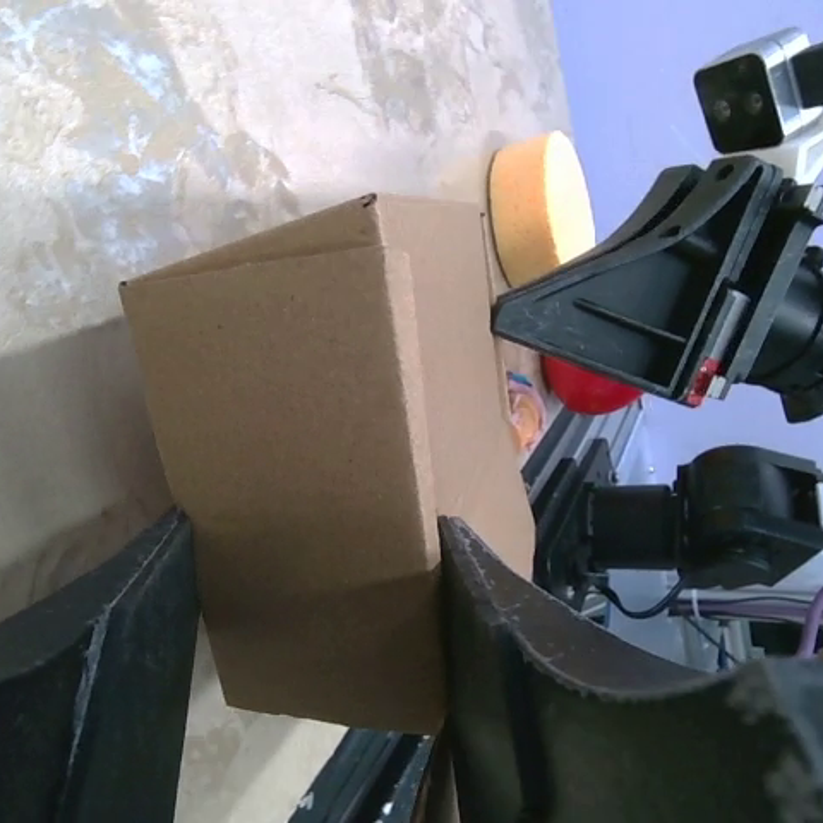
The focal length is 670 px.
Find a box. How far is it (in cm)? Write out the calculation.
Pixel: (323, 372)
Edges: (293, 223), (418, 731)
Span in the image = √((418 − 293)² + (731 − 223)²) = 523 px
Actual span ≈ 9.8 cm
Depth = focal length × actual span / span in the image = 670 × 9.8 / 523 = 12.6 cm
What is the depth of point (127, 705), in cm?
9.4
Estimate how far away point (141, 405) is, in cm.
18.7
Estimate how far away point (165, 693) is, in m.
0.112
